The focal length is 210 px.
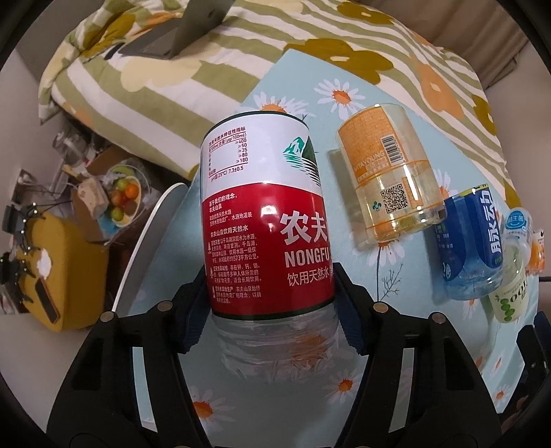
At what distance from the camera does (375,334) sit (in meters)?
0.061

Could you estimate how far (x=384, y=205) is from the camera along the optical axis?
108mm

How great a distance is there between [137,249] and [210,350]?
0.261ft

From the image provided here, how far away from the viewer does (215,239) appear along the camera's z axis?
0.080 m

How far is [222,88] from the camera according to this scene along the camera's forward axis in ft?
1.315

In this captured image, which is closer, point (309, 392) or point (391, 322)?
point (391, 322)

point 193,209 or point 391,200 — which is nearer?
point 391,200

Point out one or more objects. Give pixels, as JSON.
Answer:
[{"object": "water bottle", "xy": [265, 221]}]

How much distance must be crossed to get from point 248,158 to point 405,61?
73.0 cm

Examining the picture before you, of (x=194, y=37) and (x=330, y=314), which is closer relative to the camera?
(x=330, y=314)

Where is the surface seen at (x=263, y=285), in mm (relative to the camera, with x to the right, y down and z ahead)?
(-4, 26, 72)

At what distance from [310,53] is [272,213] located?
0.579m

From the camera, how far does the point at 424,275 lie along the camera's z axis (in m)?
0.146

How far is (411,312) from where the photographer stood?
0.451ft

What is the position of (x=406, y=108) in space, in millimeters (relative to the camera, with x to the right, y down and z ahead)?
(155, -120, 193)

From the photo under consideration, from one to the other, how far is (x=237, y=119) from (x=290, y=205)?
0.045 m

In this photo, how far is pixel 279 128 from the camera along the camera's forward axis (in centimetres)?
9.0

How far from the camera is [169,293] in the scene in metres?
0.110
